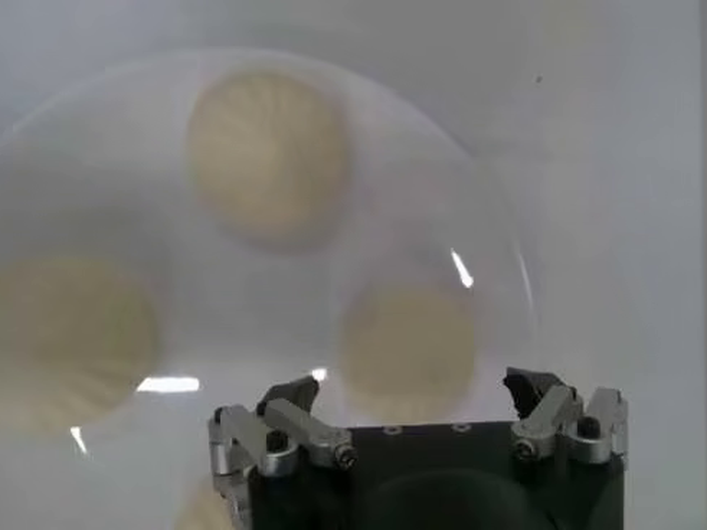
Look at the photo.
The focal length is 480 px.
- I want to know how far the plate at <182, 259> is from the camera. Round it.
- 26 centimetres.
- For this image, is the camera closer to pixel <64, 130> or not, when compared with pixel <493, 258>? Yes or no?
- Yes.
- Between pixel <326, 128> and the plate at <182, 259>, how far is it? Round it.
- 11 centimetres.
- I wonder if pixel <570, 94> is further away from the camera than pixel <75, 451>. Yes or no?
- Yes.
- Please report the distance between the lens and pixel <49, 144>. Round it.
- 25 centimetres.
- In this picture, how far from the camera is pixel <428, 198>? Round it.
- 29 centimetres.
